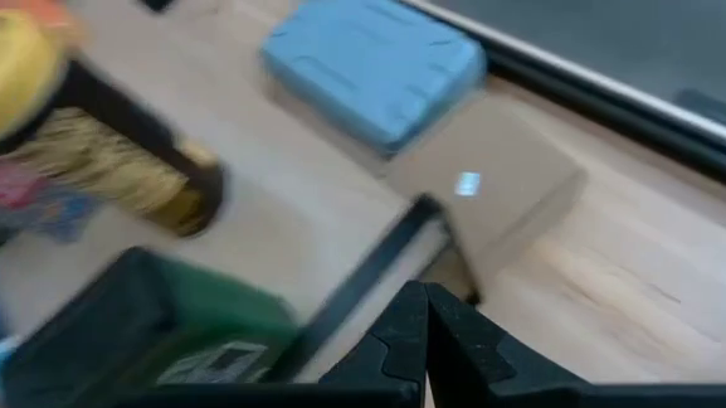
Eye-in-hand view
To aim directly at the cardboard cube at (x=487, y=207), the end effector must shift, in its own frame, down.
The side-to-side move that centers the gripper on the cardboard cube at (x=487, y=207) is 57 millimeters to the right.
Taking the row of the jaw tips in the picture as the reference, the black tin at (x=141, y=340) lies below it.
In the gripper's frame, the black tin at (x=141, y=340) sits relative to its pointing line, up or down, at 8 millimeters down.
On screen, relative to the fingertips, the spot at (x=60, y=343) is lower.
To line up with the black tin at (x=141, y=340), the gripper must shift left.
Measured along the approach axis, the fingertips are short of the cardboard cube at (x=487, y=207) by 169 millimeters.
